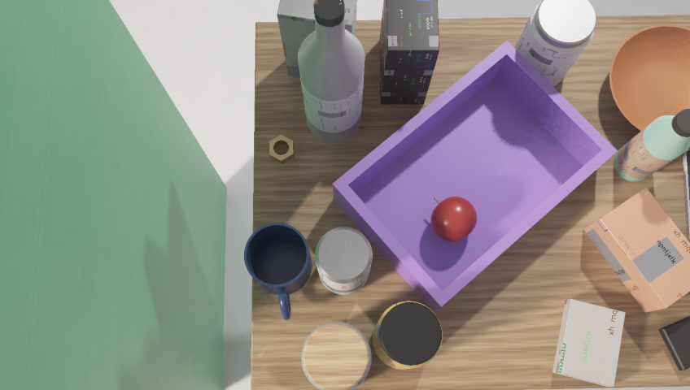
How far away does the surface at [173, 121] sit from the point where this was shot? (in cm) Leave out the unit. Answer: 132.4
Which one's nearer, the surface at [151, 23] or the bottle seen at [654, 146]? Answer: bottle seen at [654, 146]
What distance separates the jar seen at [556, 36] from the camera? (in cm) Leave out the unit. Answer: 85.1
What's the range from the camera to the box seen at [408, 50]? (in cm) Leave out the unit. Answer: 81.5
